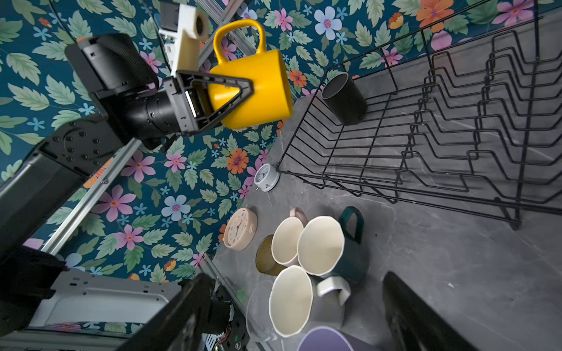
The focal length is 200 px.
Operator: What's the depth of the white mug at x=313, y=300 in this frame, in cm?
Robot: 26.1 centimeters
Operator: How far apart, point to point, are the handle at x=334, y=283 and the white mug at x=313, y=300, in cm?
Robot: 3.5 centimeters
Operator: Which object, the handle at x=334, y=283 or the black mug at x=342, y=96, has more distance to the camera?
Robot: The black mug
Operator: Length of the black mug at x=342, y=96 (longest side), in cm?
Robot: 12.2 centimeters
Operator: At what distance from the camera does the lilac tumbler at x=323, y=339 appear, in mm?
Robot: 229 millimeters
